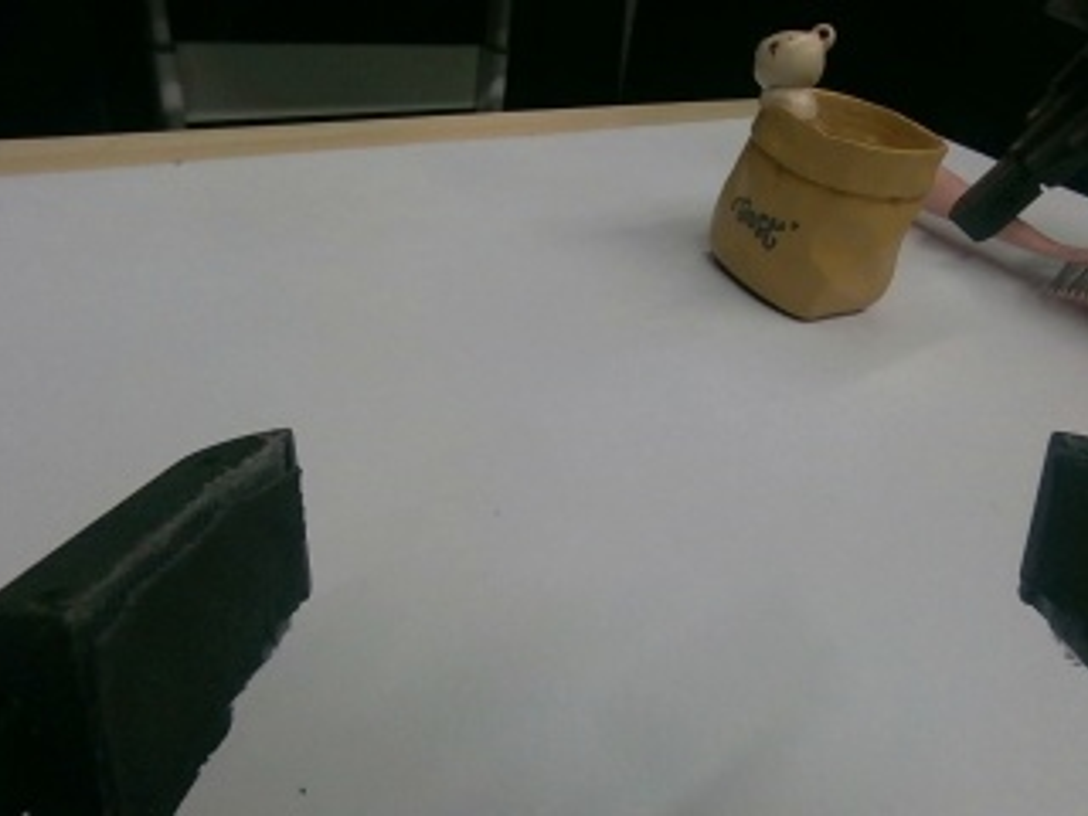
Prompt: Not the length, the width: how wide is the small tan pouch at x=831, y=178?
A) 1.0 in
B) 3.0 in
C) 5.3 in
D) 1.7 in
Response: B) 3.0 in

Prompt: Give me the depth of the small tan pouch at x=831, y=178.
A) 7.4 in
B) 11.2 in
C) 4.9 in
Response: B) 11.2 in

